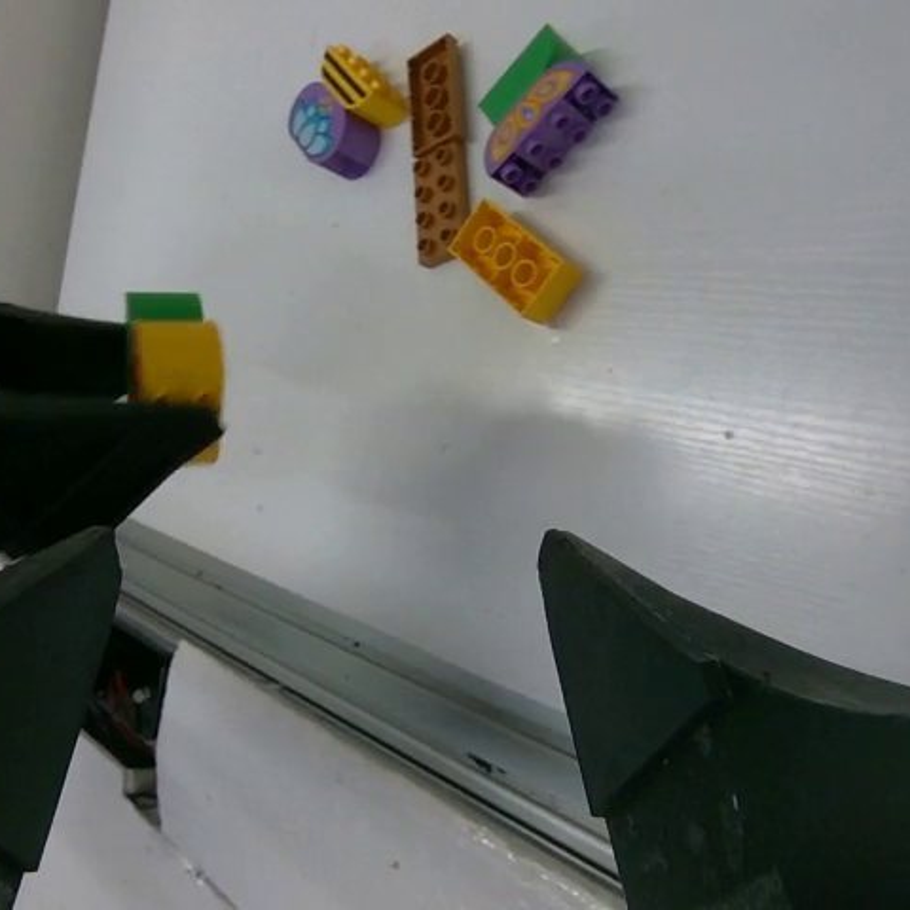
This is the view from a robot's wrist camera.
[request] Given the location of the yellow-orange lego near (x=181, y=368), what camera-frame translation (left/right, up/down, forward/back) would bring the green brick near (x=160, y=308) to it? [cm] A rough figure will do. Use signs: + is right and down and forward.
[reply] 1, 3, -2
[request] The yellow lego near (x=522, y=270) is the destination. Which way should the yellow-orange lego near (x=181, y=368) be pushed: left or right?
[reply] right
[request] To get to the green lego near (x=548, y=48), does the yellow-orange lego near (x=181, y=368) need to travel up or down in the frame?
[reply] up
